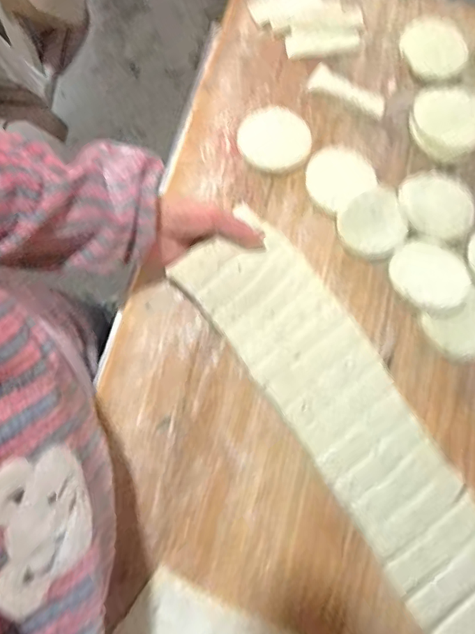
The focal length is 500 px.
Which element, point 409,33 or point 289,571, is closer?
point 289,571

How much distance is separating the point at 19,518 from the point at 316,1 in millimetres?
608

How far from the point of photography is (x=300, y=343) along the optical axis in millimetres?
527

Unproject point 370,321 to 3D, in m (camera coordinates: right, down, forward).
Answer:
(0.134, -0.004, 0.545)

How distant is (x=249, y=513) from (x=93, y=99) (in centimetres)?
133.7

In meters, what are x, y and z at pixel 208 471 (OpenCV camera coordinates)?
(-0.030, 0.134, 0.520)

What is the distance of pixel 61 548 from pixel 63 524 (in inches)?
0.40

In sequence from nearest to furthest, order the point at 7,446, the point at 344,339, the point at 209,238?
the point at 7,446
the point at 209,238
the point at 344,339

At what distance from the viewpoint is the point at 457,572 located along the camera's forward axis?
532mm

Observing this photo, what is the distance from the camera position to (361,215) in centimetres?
54.5

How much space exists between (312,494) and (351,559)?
59 mm

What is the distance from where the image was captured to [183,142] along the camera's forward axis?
549 mm

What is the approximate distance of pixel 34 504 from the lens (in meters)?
0.27

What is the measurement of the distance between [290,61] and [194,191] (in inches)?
8.12

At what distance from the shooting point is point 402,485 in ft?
1.74

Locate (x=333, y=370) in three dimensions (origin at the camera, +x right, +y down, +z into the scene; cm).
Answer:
(9.1, 4.3, 53.0)

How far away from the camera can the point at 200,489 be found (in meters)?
0.52

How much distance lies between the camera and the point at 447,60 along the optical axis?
571 mm

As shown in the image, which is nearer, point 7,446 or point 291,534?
point 7,446

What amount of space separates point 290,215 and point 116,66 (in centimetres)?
121.6

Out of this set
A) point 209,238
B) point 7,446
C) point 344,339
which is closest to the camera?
point 7,446

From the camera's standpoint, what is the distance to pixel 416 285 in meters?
0.54

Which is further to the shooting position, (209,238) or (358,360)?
(358,360)
